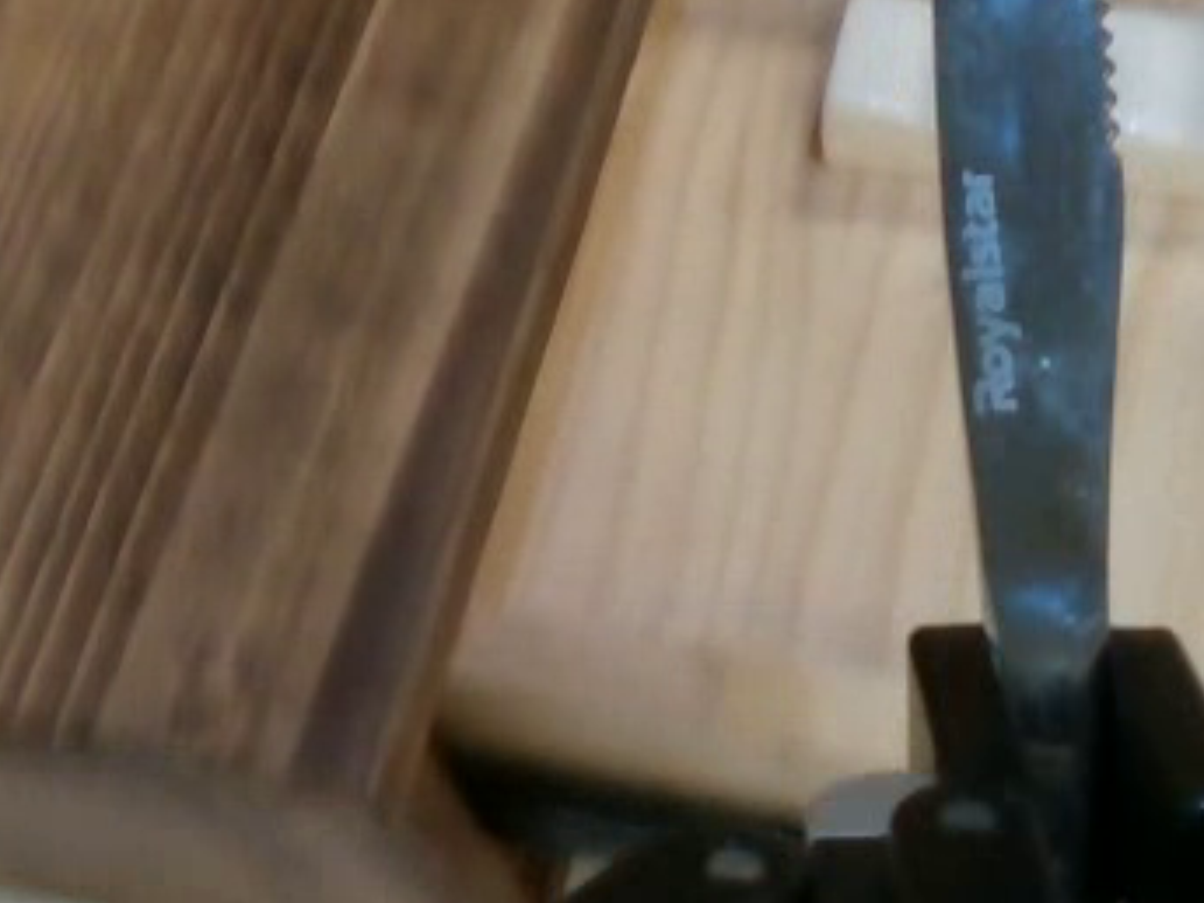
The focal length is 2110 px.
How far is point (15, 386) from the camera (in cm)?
37.4
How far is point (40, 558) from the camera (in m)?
0.357
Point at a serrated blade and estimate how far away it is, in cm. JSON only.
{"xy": [1023, 75], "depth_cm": 17.0}
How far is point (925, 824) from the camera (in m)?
0.137
